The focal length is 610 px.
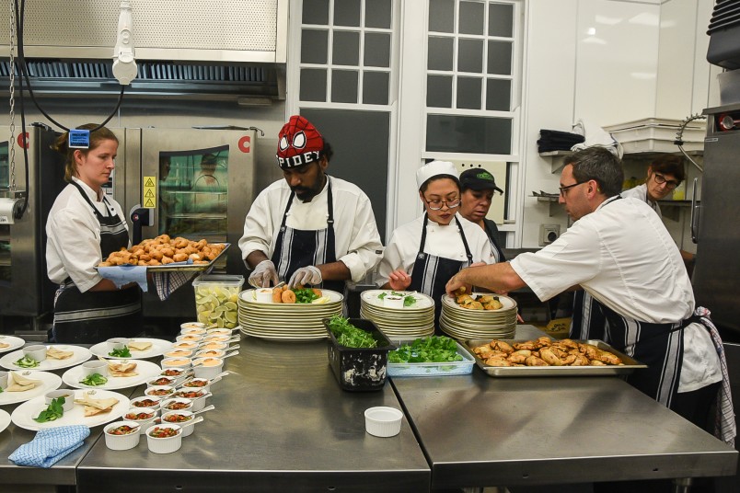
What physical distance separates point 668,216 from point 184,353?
4.52 meters

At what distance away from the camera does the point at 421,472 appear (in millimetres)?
1449

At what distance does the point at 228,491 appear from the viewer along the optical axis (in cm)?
142

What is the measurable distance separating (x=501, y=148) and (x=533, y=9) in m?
1.15

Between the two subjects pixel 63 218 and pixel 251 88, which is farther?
pixel 251 88

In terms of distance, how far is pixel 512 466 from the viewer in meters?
1.51

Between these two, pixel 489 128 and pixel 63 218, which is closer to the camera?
pixel 63 218

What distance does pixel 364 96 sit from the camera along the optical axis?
5.14m

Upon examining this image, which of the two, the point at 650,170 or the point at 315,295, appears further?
the point at 650,170

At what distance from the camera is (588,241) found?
2.38 m

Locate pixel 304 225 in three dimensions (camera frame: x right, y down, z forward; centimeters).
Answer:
(-35, -11, 329)

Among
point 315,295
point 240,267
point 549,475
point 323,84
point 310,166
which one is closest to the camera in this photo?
point 549,475

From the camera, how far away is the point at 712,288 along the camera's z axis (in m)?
3.53

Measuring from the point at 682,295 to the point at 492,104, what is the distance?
3229mm

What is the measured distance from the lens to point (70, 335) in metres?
3.04

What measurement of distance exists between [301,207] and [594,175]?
1.50m

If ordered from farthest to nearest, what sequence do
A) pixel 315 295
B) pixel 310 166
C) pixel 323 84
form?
1. pixel 323 84
2. pixel 310 166
3. pixel 315 295

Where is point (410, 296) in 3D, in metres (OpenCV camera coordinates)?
(0.16, 0.21, 2.52)

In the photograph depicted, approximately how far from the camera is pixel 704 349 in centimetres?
237

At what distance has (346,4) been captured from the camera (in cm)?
503

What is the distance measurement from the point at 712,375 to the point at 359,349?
146 centimetres

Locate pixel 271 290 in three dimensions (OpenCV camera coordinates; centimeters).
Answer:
(-39, 18, 246)

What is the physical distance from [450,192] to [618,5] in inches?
127
